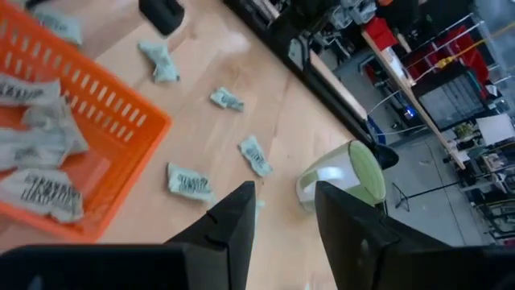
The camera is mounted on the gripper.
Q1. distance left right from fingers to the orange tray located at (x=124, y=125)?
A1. Left: 12.7 cm

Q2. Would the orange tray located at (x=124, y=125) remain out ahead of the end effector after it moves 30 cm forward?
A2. Nope

